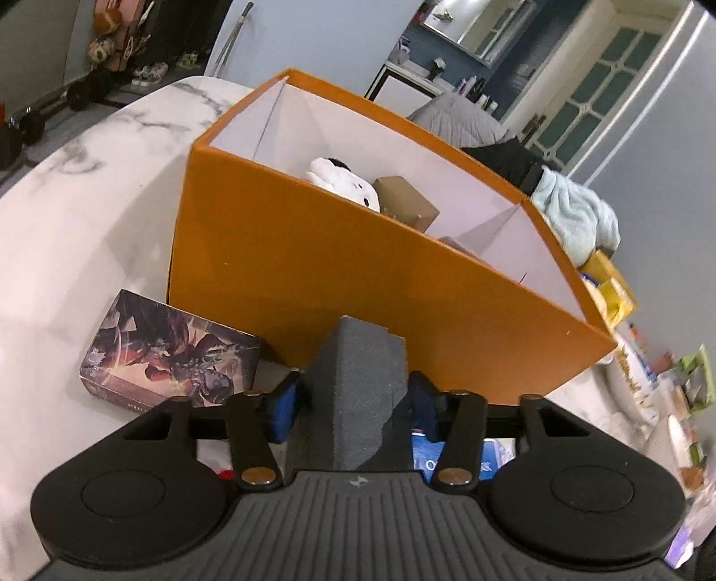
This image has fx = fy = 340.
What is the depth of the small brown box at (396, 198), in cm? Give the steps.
Real size ≈ 6.5 cm
Edges: (375, 181), (430, 226)
Size in the image = √((430 − 375)² + (226 − 181)²) = 71 px
Depth = focal length × real size ÷ size in the image = 340 × 6.5 ÷ 71 = 31.1 cm
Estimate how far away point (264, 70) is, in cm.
144.6
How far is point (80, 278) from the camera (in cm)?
15.8
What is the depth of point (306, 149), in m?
0.30
